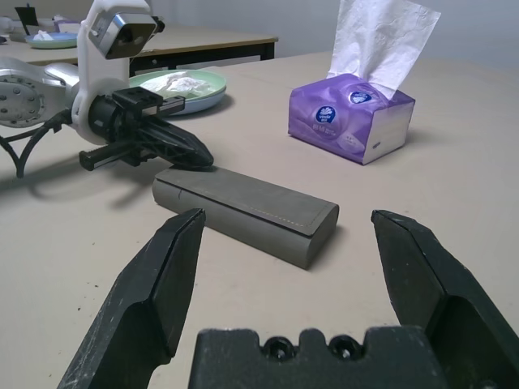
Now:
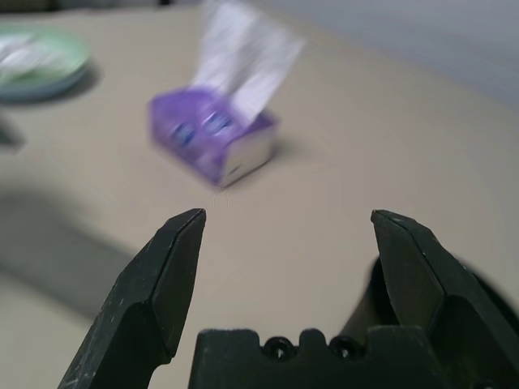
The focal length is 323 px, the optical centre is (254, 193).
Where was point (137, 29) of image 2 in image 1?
[256, 72]
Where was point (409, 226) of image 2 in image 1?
on the gripper
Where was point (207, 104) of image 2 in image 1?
[346, 85]
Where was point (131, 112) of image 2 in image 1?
[265, 120]
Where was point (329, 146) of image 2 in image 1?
[466, 135]
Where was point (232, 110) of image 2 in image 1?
[371, 86]
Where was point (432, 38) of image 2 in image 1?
out of view
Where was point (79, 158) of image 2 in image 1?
[230, 149]
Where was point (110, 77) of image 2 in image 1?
[242, 101]
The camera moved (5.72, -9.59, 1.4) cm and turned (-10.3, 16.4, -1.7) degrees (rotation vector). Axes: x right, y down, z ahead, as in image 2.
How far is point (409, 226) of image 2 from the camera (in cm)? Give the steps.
Match in image 1: it moves with the camera, so can't triangulate
Estimated depth ~ 10.2 cm
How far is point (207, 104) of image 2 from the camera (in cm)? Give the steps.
Match in image 1: (346, 85)
Lens distortion: small
Corrected for the turn = (346, 85) rotated by (10.3, -16.4, 1.7) degrees = (258, 23)
Shift in y = 23 - 104 = -81 px
Pixels from centre = 23 - 193 = -170 px
Depth = (focal length * move down - pixels from centre * move ahead) / shift = (323 * (-9.59) - (-170) * 1.4) / (-81) = (-3097.57 - (-238)) / (-81) = -2859.57 / (-81) = 35.3 cm
